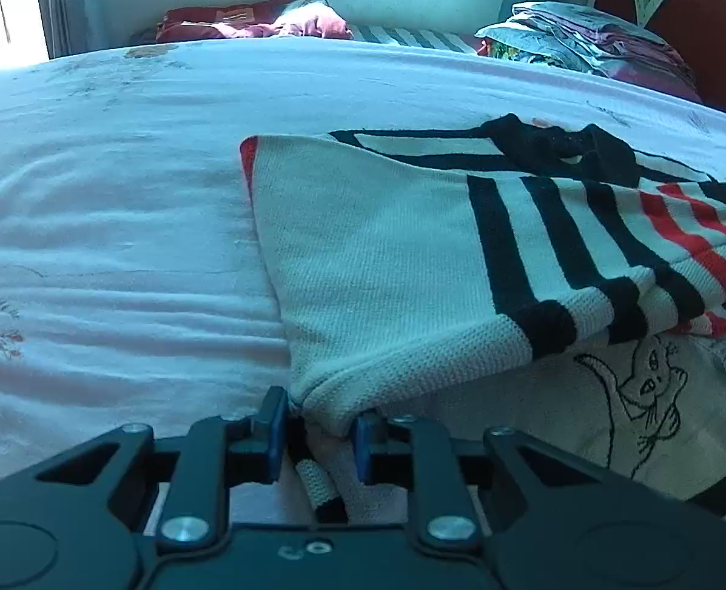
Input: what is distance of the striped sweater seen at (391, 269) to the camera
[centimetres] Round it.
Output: 19
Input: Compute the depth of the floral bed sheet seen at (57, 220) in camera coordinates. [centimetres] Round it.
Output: 21
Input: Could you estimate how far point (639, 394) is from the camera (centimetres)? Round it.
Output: 18
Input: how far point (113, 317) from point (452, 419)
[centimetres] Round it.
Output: 15
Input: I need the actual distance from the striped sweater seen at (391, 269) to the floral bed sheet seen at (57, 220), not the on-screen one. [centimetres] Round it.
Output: 19
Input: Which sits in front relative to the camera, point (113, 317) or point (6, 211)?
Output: point (113, 317)
